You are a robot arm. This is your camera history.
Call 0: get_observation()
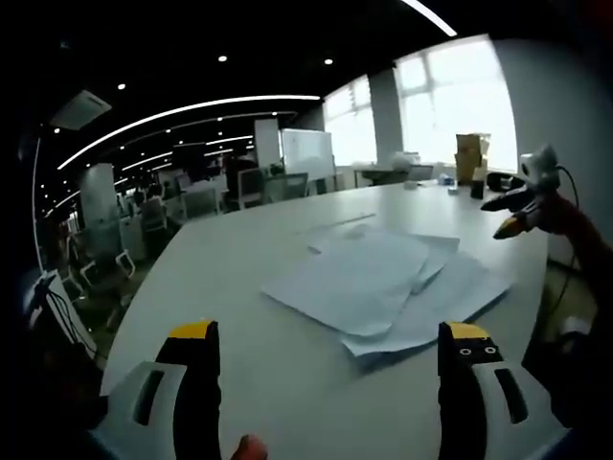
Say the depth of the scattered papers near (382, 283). 11.9 inches
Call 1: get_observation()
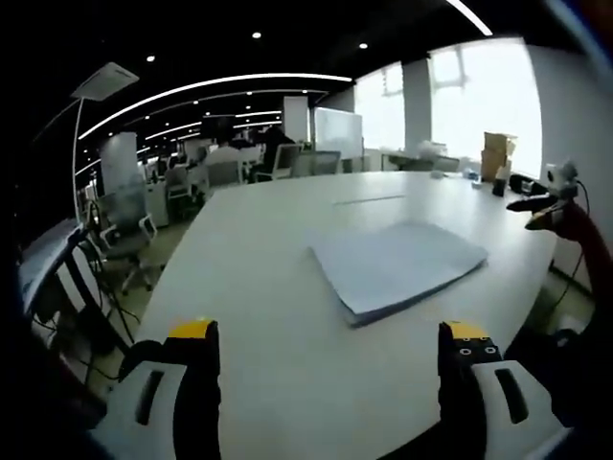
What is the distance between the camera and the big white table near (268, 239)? 16.5 inches
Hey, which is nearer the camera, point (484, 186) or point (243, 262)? Point (243, 262)
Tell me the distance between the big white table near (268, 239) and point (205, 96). 213.6 inches
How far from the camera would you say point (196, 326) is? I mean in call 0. 3.4 inches
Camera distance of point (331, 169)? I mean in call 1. 53.5 inches
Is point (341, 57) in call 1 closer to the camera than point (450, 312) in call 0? No
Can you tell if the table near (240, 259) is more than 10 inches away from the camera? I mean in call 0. Yes
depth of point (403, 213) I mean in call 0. 27.1 inches
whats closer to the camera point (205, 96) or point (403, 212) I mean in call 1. Point (403, 212)
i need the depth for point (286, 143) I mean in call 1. 85.6 inches
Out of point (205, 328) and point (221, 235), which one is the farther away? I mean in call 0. Point (221, 235)
